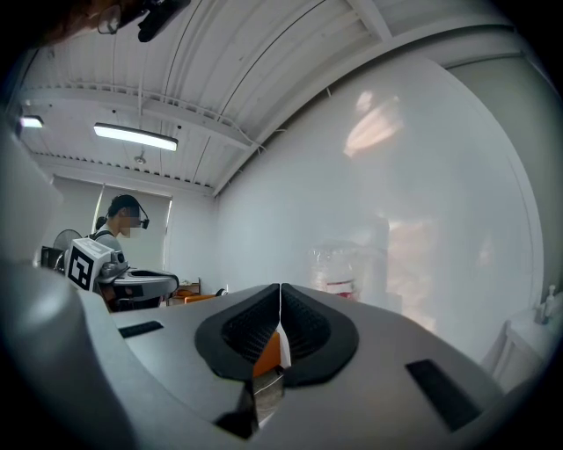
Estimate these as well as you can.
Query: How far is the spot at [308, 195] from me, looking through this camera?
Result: About 1.12 m.
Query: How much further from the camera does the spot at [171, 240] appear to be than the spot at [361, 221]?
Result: About 1.81 m.
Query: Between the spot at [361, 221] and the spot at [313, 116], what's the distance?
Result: About 1.25 m.
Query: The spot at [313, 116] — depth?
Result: About 1.21 m.
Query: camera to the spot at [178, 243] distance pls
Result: About 2.62 m.
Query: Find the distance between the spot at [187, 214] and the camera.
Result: About 2.93 m.
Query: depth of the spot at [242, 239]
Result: About 1.94 m.
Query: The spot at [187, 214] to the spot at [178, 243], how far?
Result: About 0.78 m.
